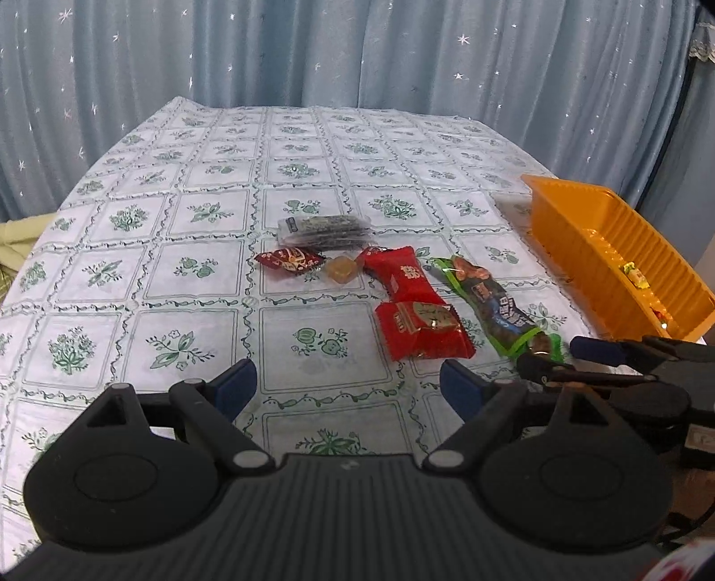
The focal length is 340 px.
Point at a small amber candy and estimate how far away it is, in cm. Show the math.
Pixel: (342, 271)
Opposite edges: (327, 260), (355, 277)
Span in pixels = √((355 − 327)² + (277 − 260)²) = 33 px
Real span ≈ 2.8 cm
Depth = focal length × real span / span in pixels = 340 × 2.8 / 33 = 28.8 cm
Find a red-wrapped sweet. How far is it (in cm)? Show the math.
Pixel: (289, 260)
Opposite edges: (261, 253), (319, 266)
Span in pixels = √((319 − 261)² + (266 − 253)²) = 59 px
Real span ≈ 5.0 cm
Depth = focal length × real span / span in pixels = 340 × 5.0 / 59 = 28.8 cm
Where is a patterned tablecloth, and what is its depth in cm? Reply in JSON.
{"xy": [215, 277], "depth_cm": 26.5}
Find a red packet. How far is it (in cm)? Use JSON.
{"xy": [422, 331], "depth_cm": 20.9}
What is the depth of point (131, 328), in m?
0.22
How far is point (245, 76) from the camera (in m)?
0.65
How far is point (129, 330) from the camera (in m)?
0.21
